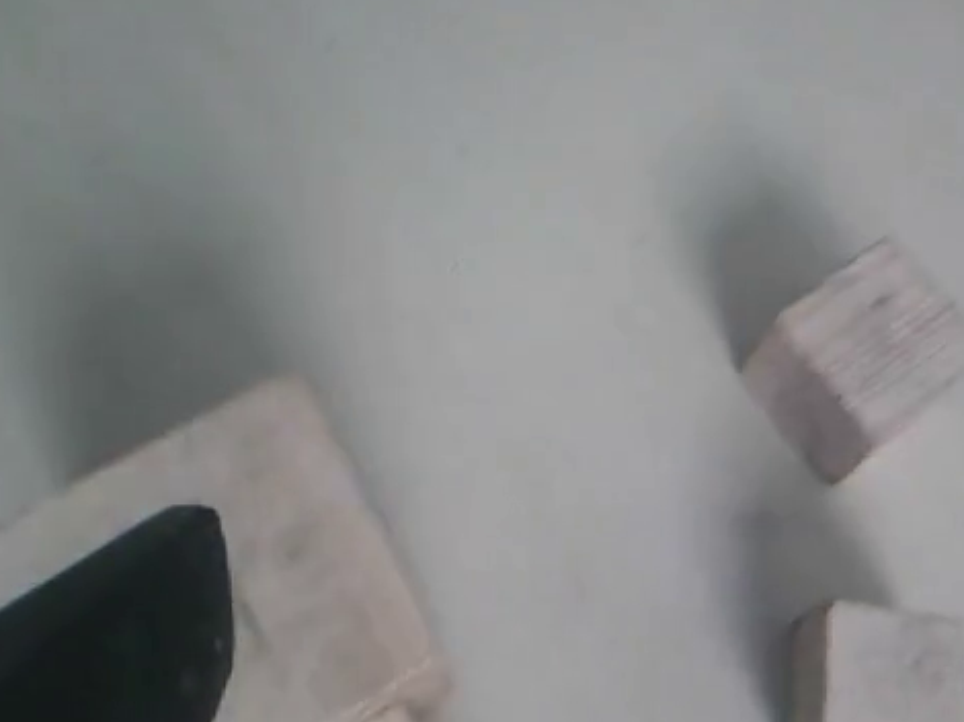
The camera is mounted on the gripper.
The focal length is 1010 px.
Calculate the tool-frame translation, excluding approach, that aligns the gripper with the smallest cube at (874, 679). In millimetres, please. Go 70 mm to the right and 121 mm down.
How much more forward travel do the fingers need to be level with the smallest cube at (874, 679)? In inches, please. Something like 4.8 in.
